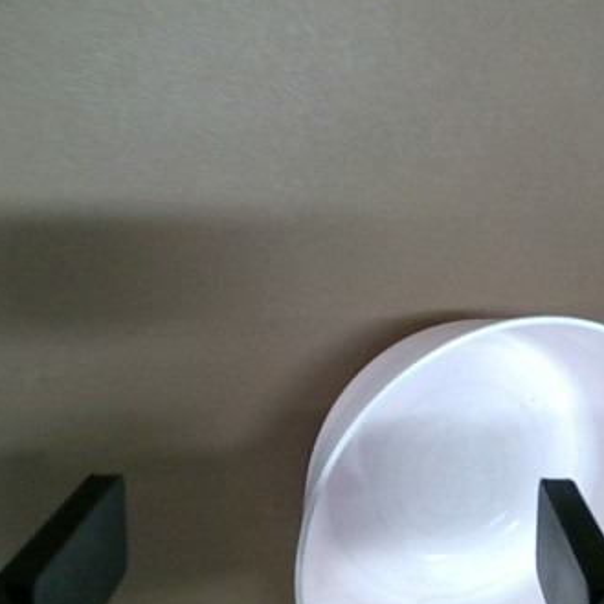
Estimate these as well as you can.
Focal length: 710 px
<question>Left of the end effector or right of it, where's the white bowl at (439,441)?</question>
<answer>Confirmed: right.</answer>
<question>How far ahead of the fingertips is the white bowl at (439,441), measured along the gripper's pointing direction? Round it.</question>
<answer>Roughly 6 cm.</answer>
